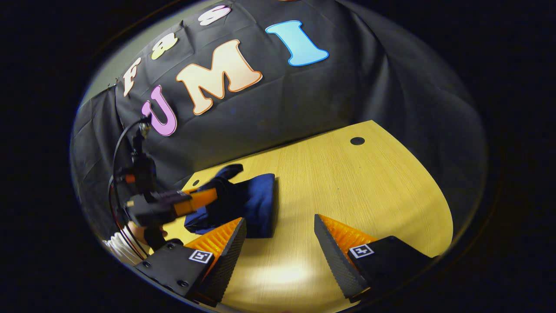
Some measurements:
(1) distance camera the spot at <327, 188>
(Unit: m) Roughly is fine. Tell me briefly.
Solution: About 0.36 meters from the camera.
(2) How much greater is the camera distance to the spot at <368, 144> than to the spot at <378, 223>? (Unit: m) Roughly is fine. Tell me briefly.
Solution: 0.21 meters.
(3) What's the range from the camera to the spot at <310, 228>? (Unit: m) Roughly is fine. Tell me briefly.
Solution: It's about 0.28 meters away.
(4) For this image, determine the depth of the spot at <303, 241>. (Unit: m) Roughly is fine. Tell me briefly.
Solution: 0.26 meters, roughly.
